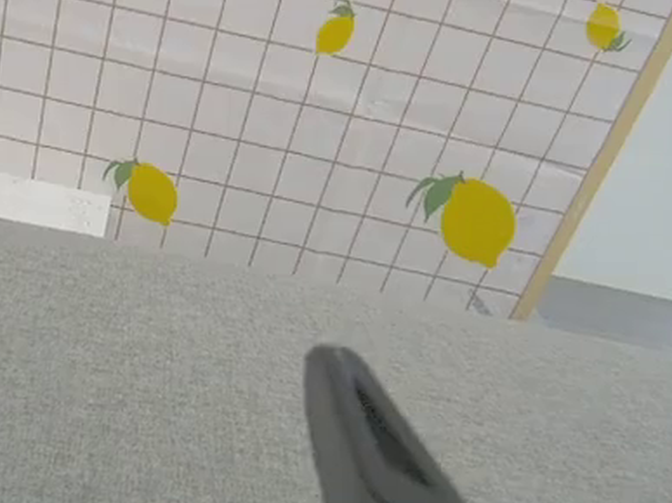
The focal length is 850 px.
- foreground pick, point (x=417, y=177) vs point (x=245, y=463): Point (x=245, y=463).
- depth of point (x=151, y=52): 79.9 cm.
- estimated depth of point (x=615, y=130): 91.7 cm.
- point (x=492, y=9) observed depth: 83.7 cm.
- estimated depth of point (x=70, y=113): 81.3 cm.
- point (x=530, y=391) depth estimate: 35.2 cm.
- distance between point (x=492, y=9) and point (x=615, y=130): 18.0 cm.
